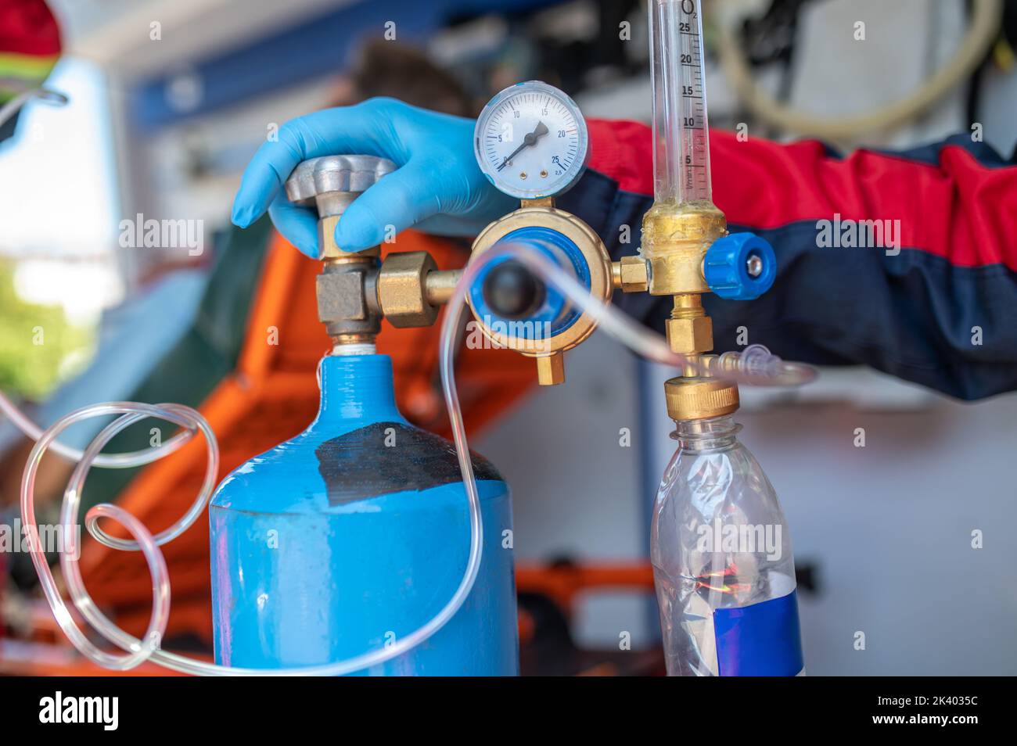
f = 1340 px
[request] Of the point at (925,339) and the blue plastic regulator cap at (739,267), which lies nearer to the camera? Use a full sentence.
[reply] Between the point at (925,339) and the blue plastic regulator cap at (739,267), the one closer to the camera is the blue plastic regulator cap at (739,267).
[request] Of the brass bottle cap at (700,397) and the point at (623,149), which lies nearer to the camera? Use a full sentence.
[reply] Between the brass bottle cap at (700,397) and the point at (623,149), the one closer to the camera is the brass bottle cap at (700,397).
[request] Of the blue oxygen cylinder and the point at (294,224), which lies nearer to the camera? Use a full sentence.
[reply] Between the blue oxygen cylinder and the point at (294,224), the one closer to the camera is the blue oxygen cylinder.
[request] what is distance of the pressure gauge dial to the camera
Use a full sentence.
[reply] Measured from the camera, the pressure gauge dial is 65.1 cm away.
[request] Find the real distance, not the image one, between the point at (623,149) and the blue oxygen cylinder at (359,544). Use a full sentence.
[reply] Measured point to point, the point at (623,149) and the blue oxygen cylinder at (359,544) are 28.9 cm apart.
